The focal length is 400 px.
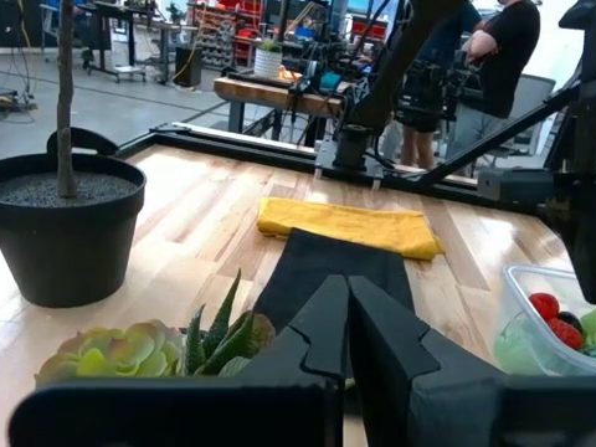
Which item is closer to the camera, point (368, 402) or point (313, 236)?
point (368, 402)

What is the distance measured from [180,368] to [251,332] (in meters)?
0.040

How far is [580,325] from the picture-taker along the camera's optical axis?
30.9 centimetres

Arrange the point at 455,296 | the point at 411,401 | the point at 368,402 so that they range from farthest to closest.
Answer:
1. the point at 455,296
2. the point at 368,402
3. the point at 411,401

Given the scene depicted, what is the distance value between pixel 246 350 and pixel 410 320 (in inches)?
4.62

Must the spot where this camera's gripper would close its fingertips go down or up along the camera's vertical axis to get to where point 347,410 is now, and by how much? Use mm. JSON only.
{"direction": "down", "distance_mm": 113}

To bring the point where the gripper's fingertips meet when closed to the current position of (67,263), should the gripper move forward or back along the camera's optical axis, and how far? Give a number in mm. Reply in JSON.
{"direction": "forward", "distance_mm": 201}

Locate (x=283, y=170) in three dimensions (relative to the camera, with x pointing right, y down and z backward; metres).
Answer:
(-0.025, -0.096, -0.739)

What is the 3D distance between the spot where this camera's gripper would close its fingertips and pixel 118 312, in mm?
290

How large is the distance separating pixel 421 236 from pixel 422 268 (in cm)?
6.0

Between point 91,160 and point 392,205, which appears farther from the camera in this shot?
point 392,205

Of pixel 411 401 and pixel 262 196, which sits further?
pixel 262 196

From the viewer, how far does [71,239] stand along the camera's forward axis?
29.8cm

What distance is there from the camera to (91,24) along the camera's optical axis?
4789 mm

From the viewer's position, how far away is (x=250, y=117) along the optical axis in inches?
81.77

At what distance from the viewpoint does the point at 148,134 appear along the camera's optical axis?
2.458ft

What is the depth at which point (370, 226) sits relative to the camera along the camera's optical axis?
1.823ft

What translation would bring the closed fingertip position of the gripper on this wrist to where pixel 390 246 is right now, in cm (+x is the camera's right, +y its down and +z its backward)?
(10.1, 0.9, -39.1)

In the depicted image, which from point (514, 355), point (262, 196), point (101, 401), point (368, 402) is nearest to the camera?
point (101, 401)

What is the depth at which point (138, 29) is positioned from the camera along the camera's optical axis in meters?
5.028

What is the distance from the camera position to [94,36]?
483.9 cm

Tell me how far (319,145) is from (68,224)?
58.2 cm

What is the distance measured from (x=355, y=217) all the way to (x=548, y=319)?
0.990 feet

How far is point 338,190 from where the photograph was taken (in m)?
0.684

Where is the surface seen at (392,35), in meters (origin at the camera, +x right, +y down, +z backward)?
(0.149, -0.294, -0.621)

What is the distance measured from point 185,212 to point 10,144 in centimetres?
314.6

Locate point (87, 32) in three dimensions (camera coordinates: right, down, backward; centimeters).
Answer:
(-245.1, -222.4, -478.9)
